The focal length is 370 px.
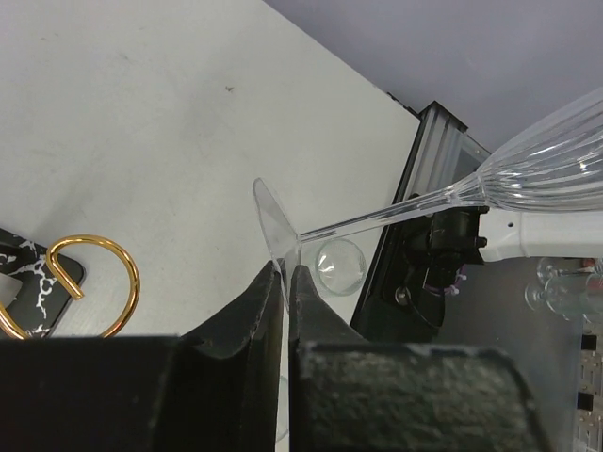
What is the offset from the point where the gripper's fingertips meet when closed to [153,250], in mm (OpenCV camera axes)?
(-173, 8, 299)

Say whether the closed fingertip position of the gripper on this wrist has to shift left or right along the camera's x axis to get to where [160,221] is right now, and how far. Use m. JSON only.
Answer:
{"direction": "left", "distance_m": 0.168}

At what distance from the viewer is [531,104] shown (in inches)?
24.89

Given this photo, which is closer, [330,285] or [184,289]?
[330,285]

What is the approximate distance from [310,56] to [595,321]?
2.363 feet

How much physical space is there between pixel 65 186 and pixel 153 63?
20.5cm

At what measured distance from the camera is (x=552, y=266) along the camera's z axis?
735 millimetres

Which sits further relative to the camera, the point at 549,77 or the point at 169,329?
the point at 549,77

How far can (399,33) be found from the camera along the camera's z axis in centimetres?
60.9

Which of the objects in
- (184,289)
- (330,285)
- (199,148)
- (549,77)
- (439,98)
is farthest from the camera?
(439,98)

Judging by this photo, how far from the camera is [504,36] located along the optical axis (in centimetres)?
55.1

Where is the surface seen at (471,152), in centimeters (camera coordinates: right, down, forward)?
(34.4, -15.6, 73.5)

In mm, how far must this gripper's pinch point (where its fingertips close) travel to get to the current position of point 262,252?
361

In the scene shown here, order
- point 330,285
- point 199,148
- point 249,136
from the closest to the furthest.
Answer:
point 330,285 → point 199,148 → point 249,136

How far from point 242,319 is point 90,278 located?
1.301ft

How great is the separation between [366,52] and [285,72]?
174 millimetres

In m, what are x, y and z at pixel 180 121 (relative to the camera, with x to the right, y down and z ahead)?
(-0.161, -0.147, 0.498)

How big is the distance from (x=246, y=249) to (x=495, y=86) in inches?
20.00

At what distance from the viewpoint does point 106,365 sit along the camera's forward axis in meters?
0.032

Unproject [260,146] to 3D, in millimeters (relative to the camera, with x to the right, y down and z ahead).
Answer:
(-57, -122, 540)

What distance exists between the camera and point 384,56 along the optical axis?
0.657m

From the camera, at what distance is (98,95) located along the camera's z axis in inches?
18.13

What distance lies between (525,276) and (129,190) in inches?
28.15

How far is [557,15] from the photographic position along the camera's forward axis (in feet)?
1.634

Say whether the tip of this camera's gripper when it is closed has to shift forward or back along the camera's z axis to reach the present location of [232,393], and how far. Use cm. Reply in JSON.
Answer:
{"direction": "back", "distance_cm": 10.0}

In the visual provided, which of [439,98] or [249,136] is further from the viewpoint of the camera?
[439,98]

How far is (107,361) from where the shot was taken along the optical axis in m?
0.032
